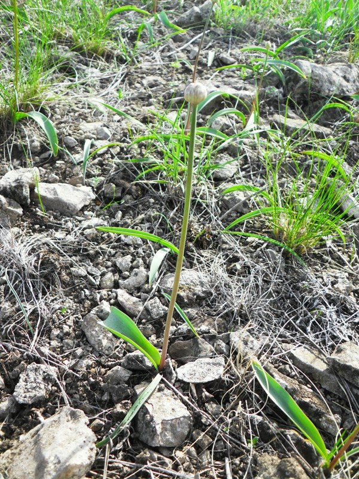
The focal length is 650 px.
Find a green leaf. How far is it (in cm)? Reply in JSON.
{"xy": [289, 408], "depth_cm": 82.5}
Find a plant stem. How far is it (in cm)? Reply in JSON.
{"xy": [182, 235], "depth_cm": 80.2}
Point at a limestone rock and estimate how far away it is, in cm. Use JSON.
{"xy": [64, 197], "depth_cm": 111.9}
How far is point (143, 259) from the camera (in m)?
1.062
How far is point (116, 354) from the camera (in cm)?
93.8
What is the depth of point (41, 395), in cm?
88.4
